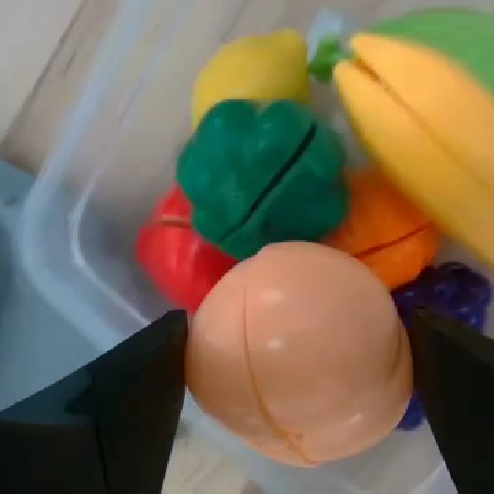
Compared with the peach-coloured round fruit located at (299, 354), the yellow banana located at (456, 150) sits to the right in the photo.
Vertical direction in the photo, the peach-coloured round fruit located at (299, 354) to the yellow banana: up.
